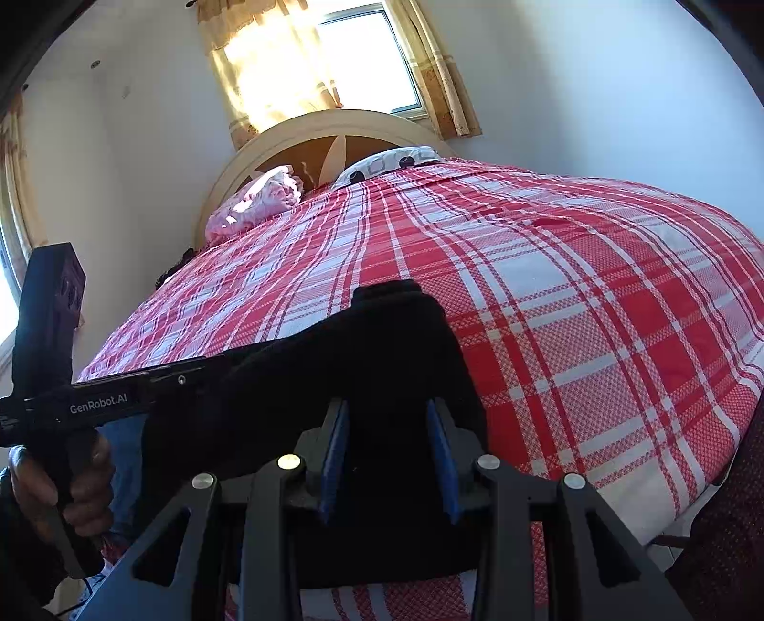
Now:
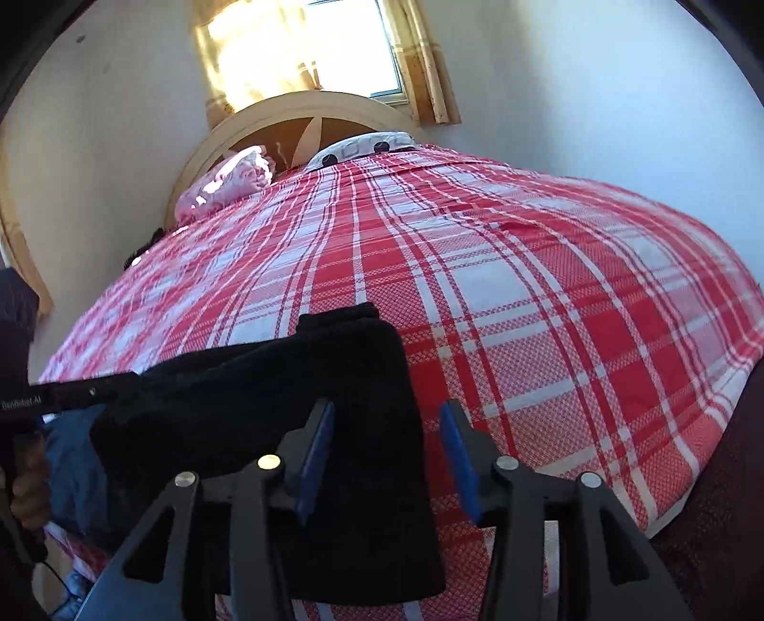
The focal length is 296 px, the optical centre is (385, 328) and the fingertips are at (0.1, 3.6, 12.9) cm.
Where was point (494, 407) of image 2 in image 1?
[544, 382]
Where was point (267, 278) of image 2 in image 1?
[311, 281]
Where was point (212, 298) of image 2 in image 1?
[255, 304]
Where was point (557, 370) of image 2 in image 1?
[599, 346]
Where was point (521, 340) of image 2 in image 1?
[564, 320]
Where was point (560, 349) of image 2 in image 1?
[601, 327]
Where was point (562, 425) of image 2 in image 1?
[609, 397]
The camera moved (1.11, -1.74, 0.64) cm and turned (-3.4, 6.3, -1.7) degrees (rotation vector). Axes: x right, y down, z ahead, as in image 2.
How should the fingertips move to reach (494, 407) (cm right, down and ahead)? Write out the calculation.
Same point in image 1: (544, 382)
Lens distortion: large, but it mostly cancels out here
Corrected for the turn = (544, 382) rotated by (3.4, -6.3, 1.7) degrees = (502, 366)
Parallax in y = 366 − 407 = -41 px
Pixels from centre = 366 − 328 = 38 px
Depth = (focal length × move down − pixels from centre × move ahead) / parallax = (296 × (-1.74) − 38 × 0.64) / (-41) = (-515.04 − 24.32) / (-41) = -539.36 / (-41) = 13.2 cm
Right of the camera ≈ 5.2 cm
Down from the camera ≈ 3.8 cm
From the fingertips = (right, down, depth) − fingertips = (5.2, 3.8, 13.2) − (0.1, 3.6, 12.9) = (5.1, 0.2, 0.3) cm
Is that point where the fingertips would close? no
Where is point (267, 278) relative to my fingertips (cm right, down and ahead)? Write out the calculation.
Same point in image 1: (311, 281)
Lens distortion: too large to triangulate
Depth ≈ 27.6 cm
Right of the camera ≈ -11.8 cm
Down from the camera ≈ -5.1 cm
From the fingertips = (right, down, depth) − fingertips = (-11.8, -5.1, 27.6) − (0.1, 3.6, 12.9) = (-11.9, -8.7, 14.7) cm
Is that point where the fingertips would close? no
